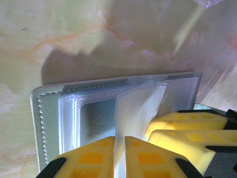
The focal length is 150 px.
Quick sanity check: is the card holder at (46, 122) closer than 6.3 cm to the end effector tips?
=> yes
